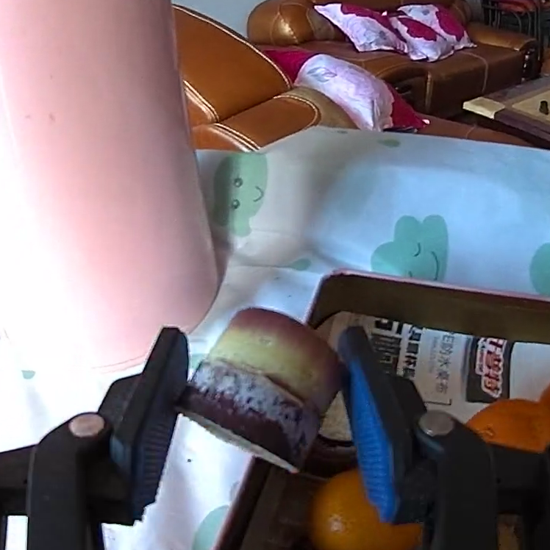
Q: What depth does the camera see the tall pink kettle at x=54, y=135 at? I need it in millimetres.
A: Its depth is about 154 millimetres.
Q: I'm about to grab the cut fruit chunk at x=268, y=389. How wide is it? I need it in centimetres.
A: 3.0 centimetres
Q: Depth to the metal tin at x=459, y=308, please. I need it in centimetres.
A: I'd estimate 18.9 centimetres.
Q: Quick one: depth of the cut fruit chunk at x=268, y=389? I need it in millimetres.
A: Somewhere near 89 millimetres.
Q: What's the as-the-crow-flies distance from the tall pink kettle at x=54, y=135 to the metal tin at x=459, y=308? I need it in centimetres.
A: Straight line: 18.6 centimetres.
